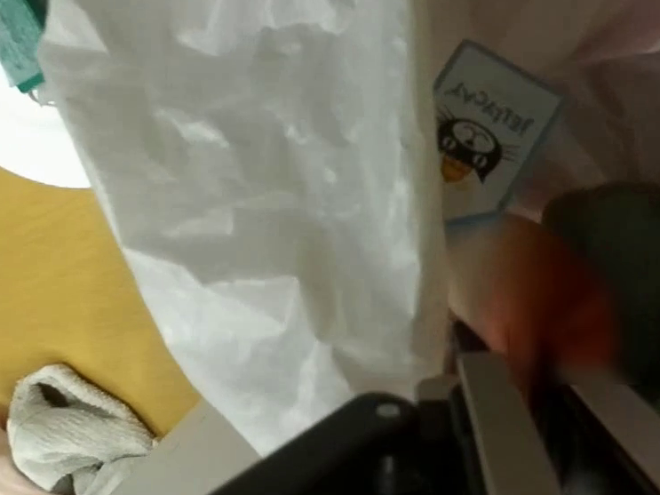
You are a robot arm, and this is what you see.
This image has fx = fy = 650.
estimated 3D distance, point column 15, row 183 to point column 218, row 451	218mm
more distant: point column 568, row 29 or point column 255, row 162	point column 568, row 29
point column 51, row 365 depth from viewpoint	549mm
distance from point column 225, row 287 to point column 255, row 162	34mm
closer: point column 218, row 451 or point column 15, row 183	point column 218, row 451
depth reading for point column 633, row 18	195mm
